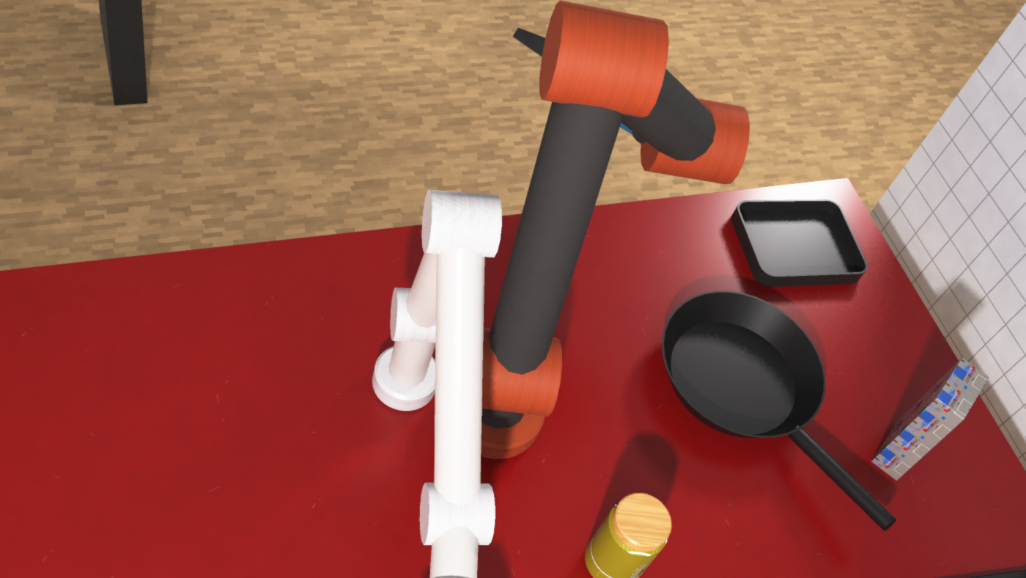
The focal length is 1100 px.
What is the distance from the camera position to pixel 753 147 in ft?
10.222

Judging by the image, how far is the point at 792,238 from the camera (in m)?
1.754

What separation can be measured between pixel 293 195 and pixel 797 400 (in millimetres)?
1485

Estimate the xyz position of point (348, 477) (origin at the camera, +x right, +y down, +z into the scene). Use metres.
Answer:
(-0.201, 0.230, 1.348)

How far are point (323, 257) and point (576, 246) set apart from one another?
0.466 meters

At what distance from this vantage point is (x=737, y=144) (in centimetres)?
131.9

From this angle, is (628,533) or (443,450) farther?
(628,533)

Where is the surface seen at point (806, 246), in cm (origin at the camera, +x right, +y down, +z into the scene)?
(46.5, -6.8, 175.1)

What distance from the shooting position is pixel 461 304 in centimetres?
109.7

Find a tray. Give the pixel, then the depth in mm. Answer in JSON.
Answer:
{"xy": [798, 243], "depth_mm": 1750}

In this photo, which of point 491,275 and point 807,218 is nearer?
point 491,275

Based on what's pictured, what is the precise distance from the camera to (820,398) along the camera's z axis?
1525 millimetres

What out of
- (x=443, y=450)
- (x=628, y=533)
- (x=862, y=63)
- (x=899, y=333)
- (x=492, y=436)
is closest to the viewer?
(x=443, y=450)

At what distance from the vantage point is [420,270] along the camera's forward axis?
1194mm

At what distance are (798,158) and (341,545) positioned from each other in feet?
7.218

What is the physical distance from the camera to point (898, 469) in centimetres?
151.1

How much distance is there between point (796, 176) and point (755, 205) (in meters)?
1.399

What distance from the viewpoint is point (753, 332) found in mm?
1620

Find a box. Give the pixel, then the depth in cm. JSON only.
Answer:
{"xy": [931, 419], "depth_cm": 142.3}
